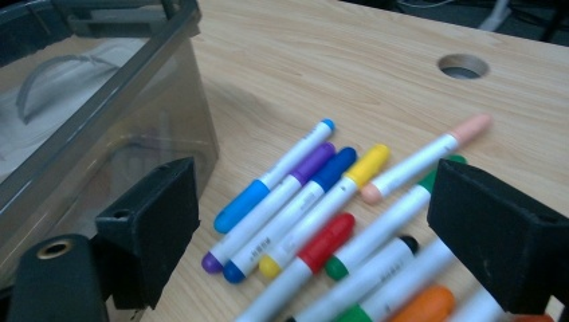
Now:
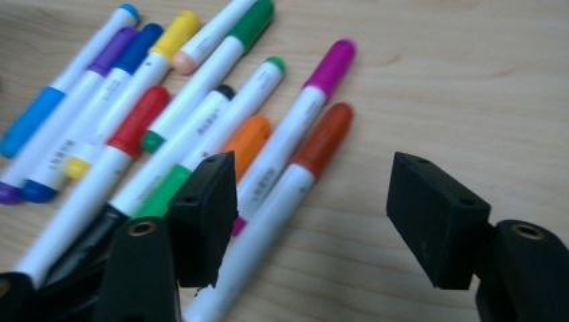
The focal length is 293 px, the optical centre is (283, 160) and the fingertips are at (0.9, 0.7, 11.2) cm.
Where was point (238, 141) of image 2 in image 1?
[421, 308]
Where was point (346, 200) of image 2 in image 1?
out of view
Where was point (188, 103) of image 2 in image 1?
[373, 242]
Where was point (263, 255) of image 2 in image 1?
out of view
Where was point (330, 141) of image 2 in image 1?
out of view
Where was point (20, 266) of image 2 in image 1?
out of view
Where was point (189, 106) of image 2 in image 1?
[374, 245]
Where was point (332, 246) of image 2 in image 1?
out of view
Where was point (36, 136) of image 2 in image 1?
[244, 223]
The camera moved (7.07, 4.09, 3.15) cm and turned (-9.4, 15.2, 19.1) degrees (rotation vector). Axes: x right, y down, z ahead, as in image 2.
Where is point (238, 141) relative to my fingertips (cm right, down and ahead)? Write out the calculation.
In image 1: (421, 308)
Lens distortion: small
Without the rotation = (421, 308) rotated by (9.4, -15.2, -19.1) degrees = (358, 209)
Parallax in x = 358 - 238 = 120 px
Pixels from centre = 358 - 283 = 75 px
Depth = (focal length × move right - pixels from centre × move ahead) / parallax = (293 × 7.07 - 75 × 3.15) / 120 = (2071.51 - 236.25) / 120 = 1835.26 / 120 = 15.3 cm
Right of the camera = (x - centre x) × depth / focal length = (238 - 283) × 15.3 / 293 = -2.3 cm
Down from the camera = (y - centre y) × depth / focal length = (141 - 160) × 15.3 / 293 = -1.0 cm
Offset = (right, down, depth) - fingertips = (-2.3, -1.0, 15.3) - (0.9, 0.7, 11.2) = (-3.2, -1.7, 4.1) cm
Between the fingers? no
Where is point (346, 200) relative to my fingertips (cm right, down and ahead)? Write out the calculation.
In image 1: out of view, so can't triangulate
Estimated depth ≈ 14.7 cm
Right of the camera = (x - centre x) × depth / focal length = (346 - 283) × 14.7 / 293 = 3.2 cm
Down from the camera = (y - centre y) × depth / focal length = (200 - 160) × 14.7 / 293 = 2.0 cm
Offset = (right, down, depth) - fingertips = (3.2, 2.0, 14.7) - (0.9, 0.7, 11.2) = (2.3, 1.3, 3.5) cm
Between the fingers? no
